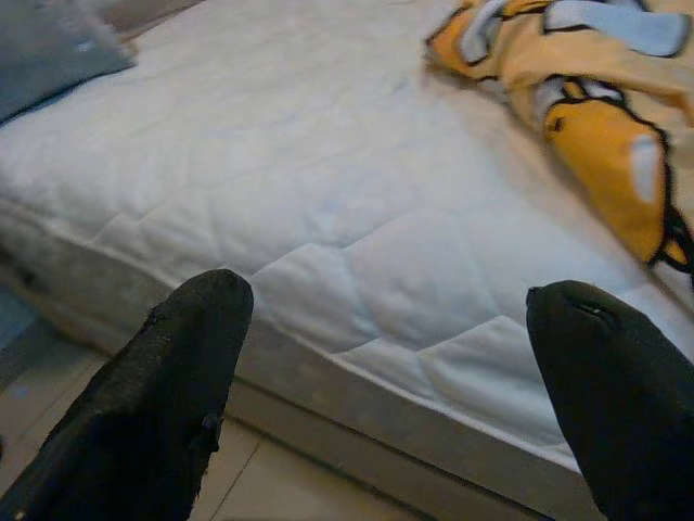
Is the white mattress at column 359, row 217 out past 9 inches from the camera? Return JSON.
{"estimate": true}
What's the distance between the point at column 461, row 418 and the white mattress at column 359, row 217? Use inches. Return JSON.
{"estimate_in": 7.8}
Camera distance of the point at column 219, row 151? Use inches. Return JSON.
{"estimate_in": 21.4}
